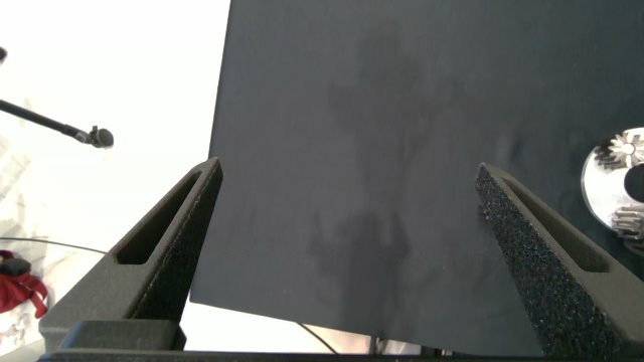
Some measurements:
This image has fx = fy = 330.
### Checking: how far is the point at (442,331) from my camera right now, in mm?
432 mm.

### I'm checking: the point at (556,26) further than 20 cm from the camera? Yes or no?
Yes.

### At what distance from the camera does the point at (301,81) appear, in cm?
48.5 cm.

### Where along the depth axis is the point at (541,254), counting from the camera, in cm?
8.6 cm.

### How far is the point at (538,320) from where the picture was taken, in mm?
87 mm.

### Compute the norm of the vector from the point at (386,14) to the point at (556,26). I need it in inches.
9.1 in.

